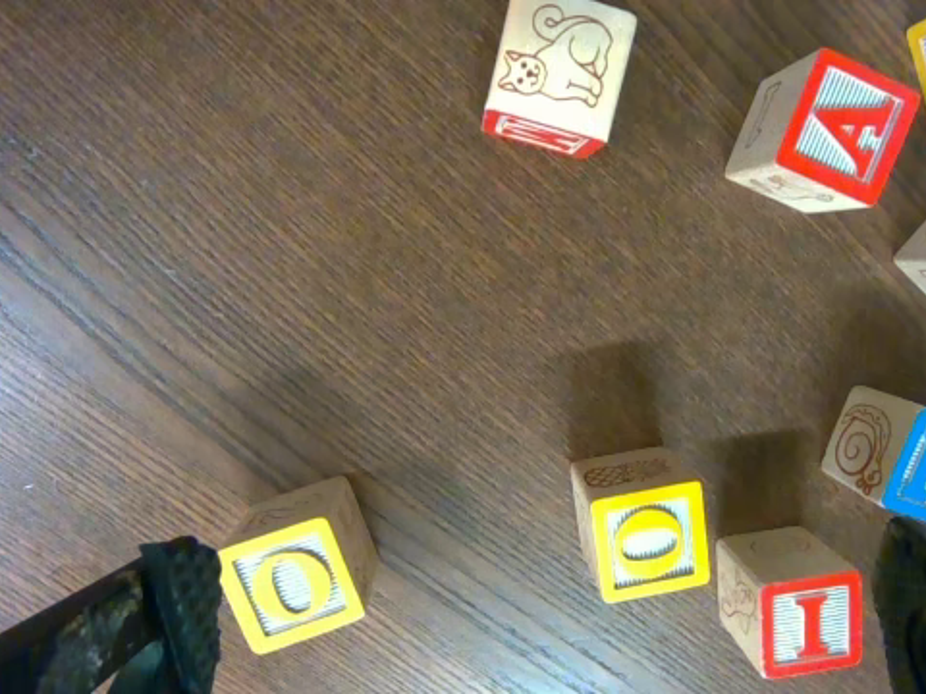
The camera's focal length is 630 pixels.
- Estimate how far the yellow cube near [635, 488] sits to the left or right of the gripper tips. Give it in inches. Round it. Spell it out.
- Right one inch
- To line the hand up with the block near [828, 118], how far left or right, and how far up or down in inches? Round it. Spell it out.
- Right three inches, up two inches
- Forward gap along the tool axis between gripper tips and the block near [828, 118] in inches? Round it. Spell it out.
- Four inches
